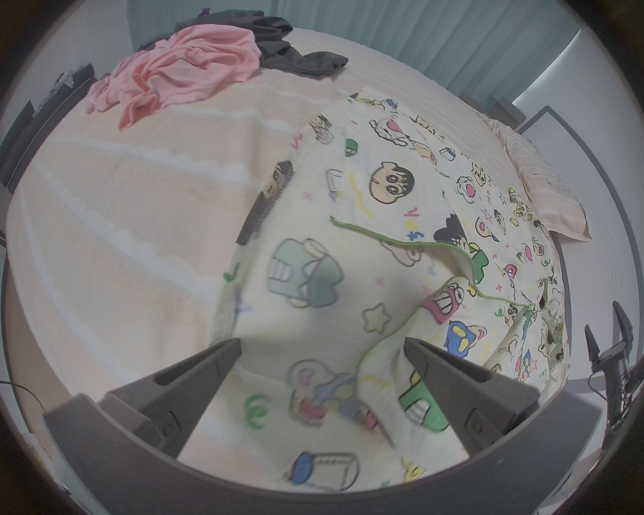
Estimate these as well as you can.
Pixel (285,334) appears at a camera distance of 4 inches.
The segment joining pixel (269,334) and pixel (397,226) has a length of 5 inches.
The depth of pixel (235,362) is 3 inches.
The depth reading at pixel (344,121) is 6 inches.
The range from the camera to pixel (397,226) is 5 inches.
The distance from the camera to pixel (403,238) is 5 inches.
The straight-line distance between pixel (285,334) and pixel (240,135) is 6 inches.
